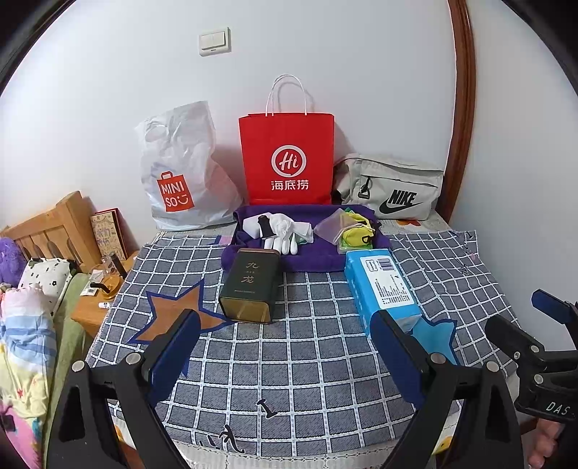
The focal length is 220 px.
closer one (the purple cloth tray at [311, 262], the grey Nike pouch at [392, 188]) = The purple cloth tray.
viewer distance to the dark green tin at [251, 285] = 335mm.
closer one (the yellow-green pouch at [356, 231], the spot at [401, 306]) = The spot at [401, 306].
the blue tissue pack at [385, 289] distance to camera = 326mm.
